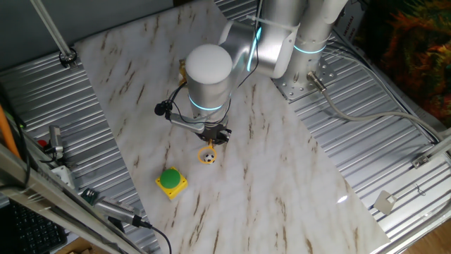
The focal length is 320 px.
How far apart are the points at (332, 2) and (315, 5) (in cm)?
5.5
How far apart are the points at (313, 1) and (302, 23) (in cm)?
9.7
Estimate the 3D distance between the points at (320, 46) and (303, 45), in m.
0.06
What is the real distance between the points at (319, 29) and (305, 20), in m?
0.05
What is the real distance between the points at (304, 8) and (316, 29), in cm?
7.3
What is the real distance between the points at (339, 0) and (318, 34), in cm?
13.4
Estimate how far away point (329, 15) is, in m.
0.94
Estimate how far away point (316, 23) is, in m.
0.98
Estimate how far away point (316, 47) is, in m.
1.07
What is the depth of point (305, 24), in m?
1.00
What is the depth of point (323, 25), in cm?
98.3
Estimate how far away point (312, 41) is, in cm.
104.1
